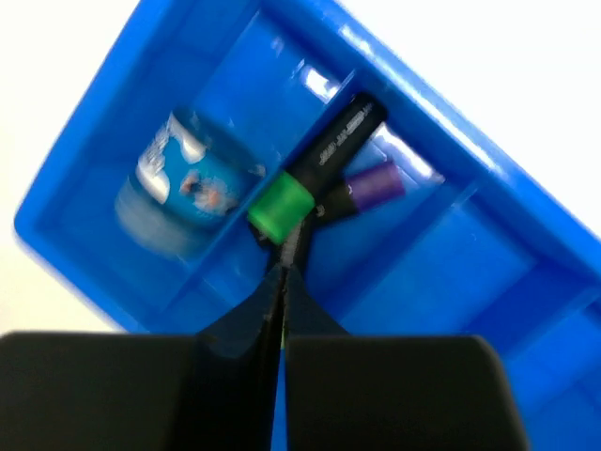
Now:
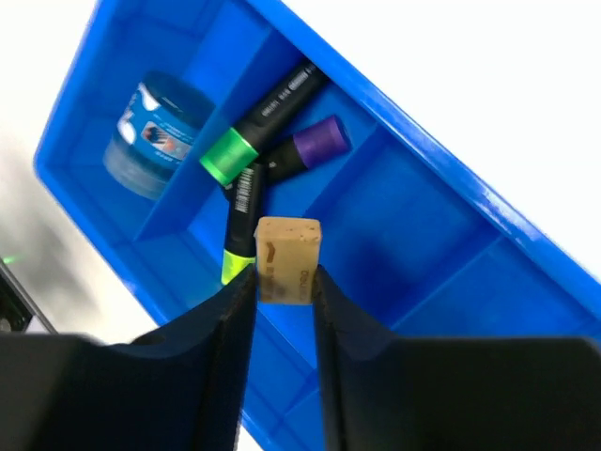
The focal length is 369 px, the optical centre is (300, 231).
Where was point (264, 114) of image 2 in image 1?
[322, 158]
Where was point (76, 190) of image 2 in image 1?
[77, 258]
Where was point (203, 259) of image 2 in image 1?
hidden
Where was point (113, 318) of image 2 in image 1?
hidden
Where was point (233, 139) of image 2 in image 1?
[286, 186]
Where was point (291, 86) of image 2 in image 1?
[349, 128]
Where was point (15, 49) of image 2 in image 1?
out of view
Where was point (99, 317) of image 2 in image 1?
hidden
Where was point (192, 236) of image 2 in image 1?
[209, 288]
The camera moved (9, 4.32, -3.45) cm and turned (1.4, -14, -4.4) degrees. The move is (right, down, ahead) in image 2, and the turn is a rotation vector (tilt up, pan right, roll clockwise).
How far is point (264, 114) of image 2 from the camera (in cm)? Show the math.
Same point in image 1: (322, 158)
Lens distortion: small
With the camera's turn undone = (322, 158) rotated by (-1.4, 14, 4.4) degrees = (421, 170)
Disparity in x = 421 - 264 = 157 px
Pixels from centre = 421 - 300 = 121 px
Depth = (focal length * move right - pixels from centre * move ahead) / disparity = (369 * 9 - 121 * (-3.45)) / 157 = (3321 - (-417.45)) / 157 = 3738.45 / 157 = 23.8 cm
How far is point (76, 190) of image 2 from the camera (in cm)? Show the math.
Same point in image 1: (77, 258)
Lens distortion: small
With the camera's turn undone = (77, 258) rotated by (-1.4, 14, 4.4) degrees = (184, 252)
Disparity in x = 184 - 76 = 108 px
Pixels from centre = 184 - 300 = -116 px
Depth = (focal length * move right - pixels from centre * move ahead) / disparity = (369 * 9 - (-116) * (-3.45)) / 108 = (3321 - 400.2) / 108 = 2920.8 / 108 = 27.0 cm
